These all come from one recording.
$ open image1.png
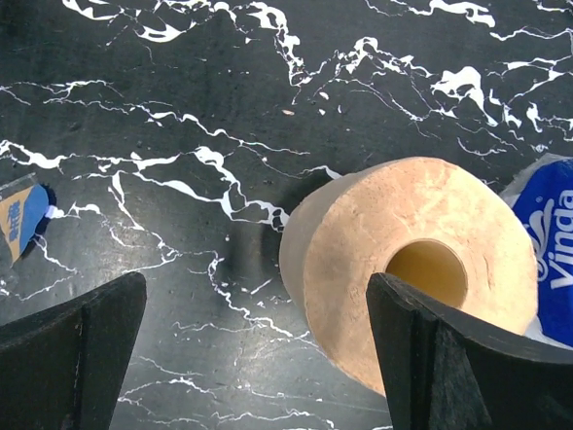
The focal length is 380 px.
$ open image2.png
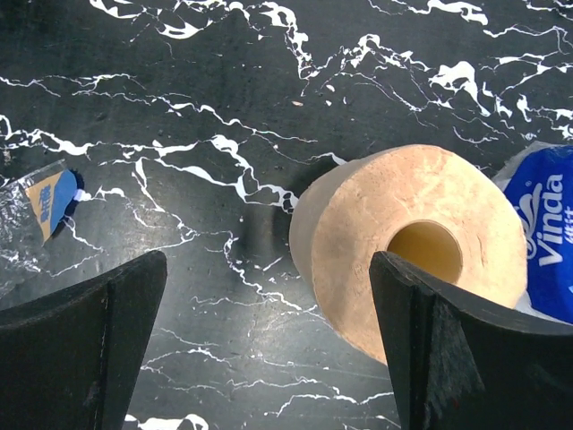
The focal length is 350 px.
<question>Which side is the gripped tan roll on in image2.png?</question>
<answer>right</answer>
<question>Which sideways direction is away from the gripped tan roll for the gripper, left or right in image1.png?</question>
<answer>left</answer>
